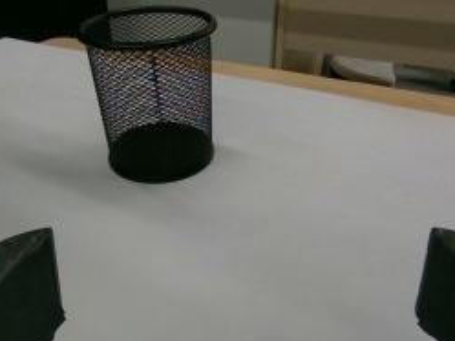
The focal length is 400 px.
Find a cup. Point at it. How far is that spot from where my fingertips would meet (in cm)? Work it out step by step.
Where the fingertips would meet: at (233, 241), depth: about 11.2 cm
Cup: at (152, 93), depth: about 24.5 cm
Ahead = object depth - fingertip depth = 24.5 - 11.2 = 13.3 cm
Right of the fingertips: about -3.9 cm
Down from the fingertips: about -8.3 cm
Distance = sqrt(ahead^2 + right^2 + down^2) = sqrt(13.3^2 + (-3.9)^2 + (-8.3)^2) = 16.2 cm
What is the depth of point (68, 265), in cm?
22.7
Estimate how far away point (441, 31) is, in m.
1.18
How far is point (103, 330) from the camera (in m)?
0.19
